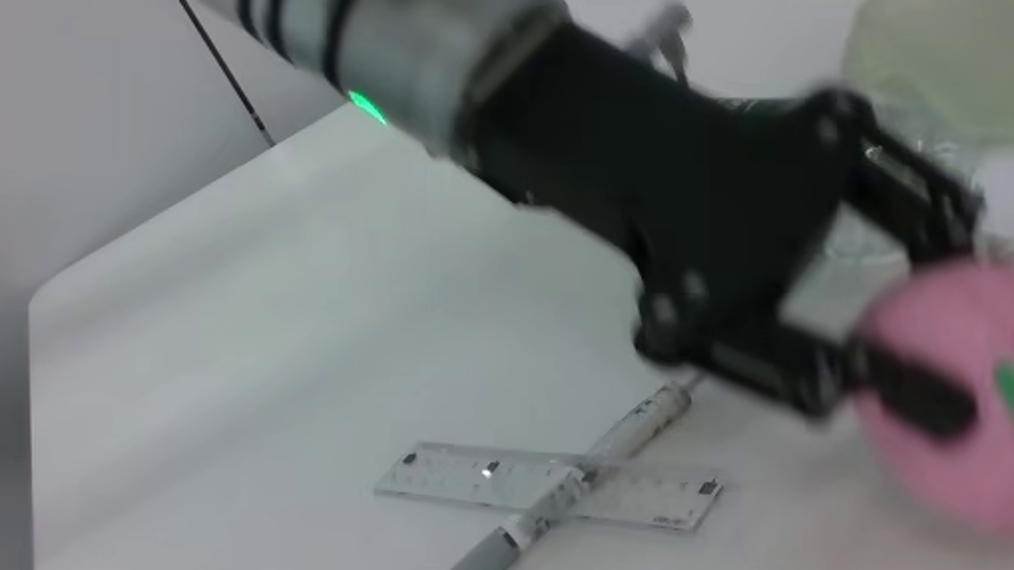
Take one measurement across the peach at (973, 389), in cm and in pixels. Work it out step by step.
Real size ≈ 6.4 cm
Endpoints: (973, 264), (973, 523)
Size in pixels = 523 − 264 = 259 px
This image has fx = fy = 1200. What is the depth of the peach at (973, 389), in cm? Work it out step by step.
Depth = focal length × real size ÷ size in pixels = 1200 × 6.4 ÷ 259 = 29.7 cm
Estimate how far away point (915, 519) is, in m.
0.352
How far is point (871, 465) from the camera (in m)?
0.375
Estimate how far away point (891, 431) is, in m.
0.309
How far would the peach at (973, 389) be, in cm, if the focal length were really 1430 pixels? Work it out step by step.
Depth = focal length × real size ÷ size in pixels = 1430 × 6.4 ÷ 259 = 35.3 cm
